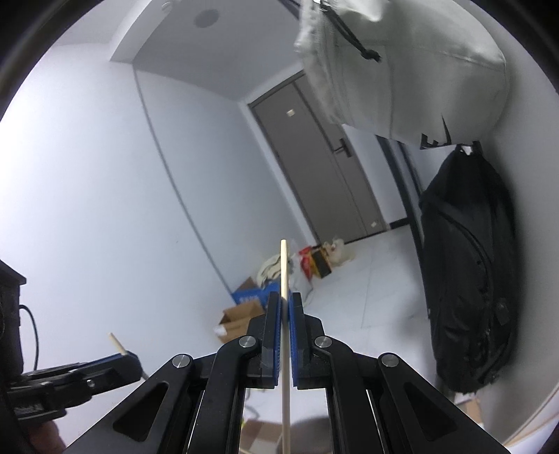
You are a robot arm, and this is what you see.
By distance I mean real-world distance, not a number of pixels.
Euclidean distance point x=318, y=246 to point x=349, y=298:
0.66 m
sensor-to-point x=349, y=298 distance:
1.38 m
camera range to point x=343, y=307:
1.31 m
